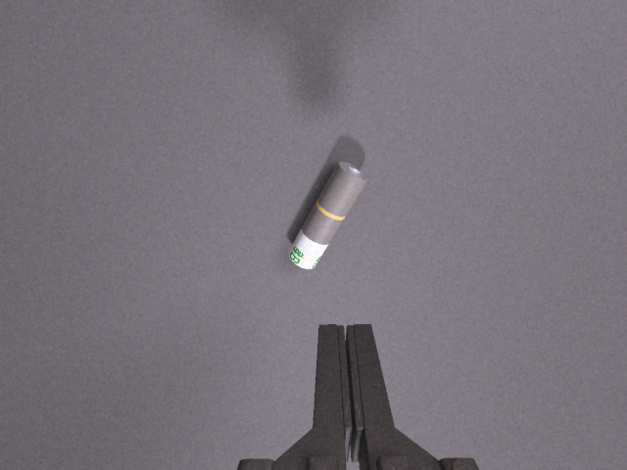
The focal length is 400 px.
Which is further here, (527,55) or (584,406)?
(584,406)

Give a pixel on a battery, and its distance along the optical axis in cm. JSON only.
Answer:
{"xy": [327, 214], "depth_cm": 17.2}

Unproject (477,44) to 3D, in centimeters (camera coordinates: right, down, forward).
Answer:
(6.2, -7.2, 15.3)

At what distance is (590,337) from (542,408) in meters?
0.068

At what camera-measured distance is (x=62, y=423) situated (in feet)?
0.848

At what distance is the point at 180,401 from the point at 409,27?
0.787 ft

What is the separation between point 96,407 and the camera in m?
0.252

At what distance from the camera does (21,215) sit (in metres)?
0.181

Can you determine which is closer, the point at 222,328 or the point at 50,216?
the point at 50,216

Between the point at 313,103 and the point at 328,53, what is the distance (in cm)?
1.9

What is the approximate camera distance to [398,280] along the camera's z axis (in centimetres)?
21.1

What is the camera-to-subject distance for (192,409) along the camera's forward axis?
258 mm

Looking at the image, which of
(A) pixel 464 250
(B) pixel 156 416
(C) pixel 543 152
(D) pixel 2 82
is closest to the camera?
(D) pixel 2 82

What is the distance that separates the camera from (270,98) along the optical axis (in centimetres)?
15.9

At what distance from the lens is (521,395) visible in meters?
0.266

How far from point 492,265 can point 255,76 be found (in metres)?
0.148

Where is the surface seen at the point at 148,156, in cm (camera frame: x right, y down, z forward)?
(-6.9, -3.3, 16.9)

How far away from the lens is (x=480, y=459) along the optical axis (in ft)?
1.002
